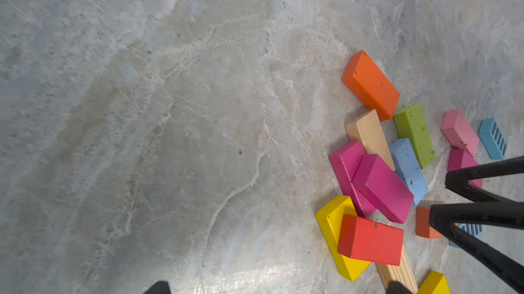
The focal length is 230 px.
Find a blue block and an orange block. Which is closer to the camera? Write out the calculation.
Blue block: at (406, 162), depth ≈ 23.2 cm
Orange block: at (365, 79), depth ≈ 20.7 cm
Comparison: 20.7 < 23.2
Closer to the camera: orange block
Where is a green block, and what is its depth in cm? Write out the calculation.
Pixel: (408, 119)
Endpoints: (405, 107), (425, 166)
Apparent size = √((425 - 405)² + (166 - 107)²) = 62 px
True size ≈ 6.3 cm
Distance = focal length × true size / apparent size = 230 × 6.3 / 62 = 23.4 cm
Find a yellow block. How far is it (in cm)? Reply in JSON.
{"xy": [433, 293], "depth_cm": 24.8}
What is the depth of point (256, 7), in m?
0.173
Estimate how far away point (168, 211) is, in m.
0.141
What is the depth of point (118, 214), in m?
0.129
